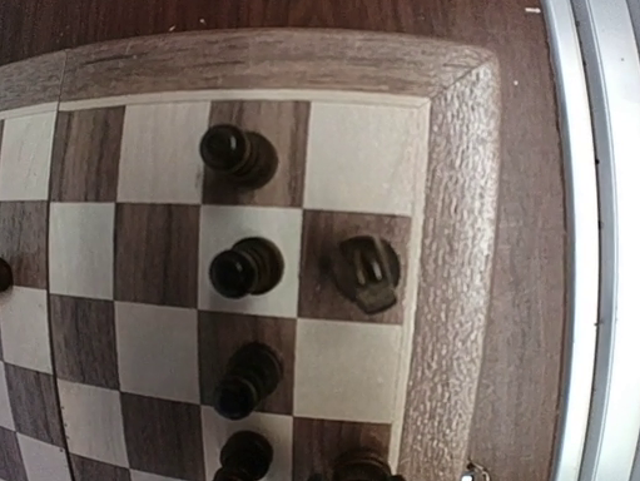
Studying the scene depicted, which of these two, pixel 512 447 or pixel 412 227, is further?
pixel 512 447

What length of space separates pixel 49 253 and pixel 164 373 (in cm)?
5.8

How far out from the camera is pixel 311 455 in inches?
4.64

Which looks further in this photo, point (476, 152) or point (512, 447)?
point (512, 447)

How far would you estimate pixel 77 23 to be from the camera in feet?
0.49

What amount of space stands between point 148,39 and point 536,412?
0.19 metres

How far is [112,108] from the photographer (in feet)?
0.40

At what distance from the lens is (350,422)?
0.382 feet

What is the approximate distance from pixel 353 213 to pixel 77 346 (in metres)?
0.10

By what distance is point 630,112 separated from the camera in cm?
12.5

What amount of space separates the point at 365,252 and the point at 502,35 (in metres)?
0.11

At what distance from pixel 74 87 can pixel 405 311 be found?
0.13 meters

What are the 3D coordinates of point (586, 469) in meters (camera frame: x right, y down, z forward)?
(0.109, 0.093, 0.131)

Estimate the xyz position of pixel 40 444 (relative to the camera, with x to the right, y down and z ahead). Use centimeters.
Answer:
(-11.3, 7.7, 12.9)

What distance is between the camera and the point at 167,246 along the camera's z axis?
0.12 metres

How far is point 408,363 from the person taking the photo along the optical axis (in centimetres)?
11.4

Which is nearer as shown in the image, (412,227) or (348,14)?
(412,227)

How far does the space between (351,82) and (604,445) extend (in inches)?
6.55

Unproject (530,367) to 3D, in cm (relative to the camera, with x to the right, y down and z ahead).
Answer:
(7.5, 4.5, 13.3)

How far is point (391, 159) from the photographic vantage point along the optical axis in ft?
0.37

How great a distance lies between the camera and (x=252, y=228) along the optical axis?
11.7cm
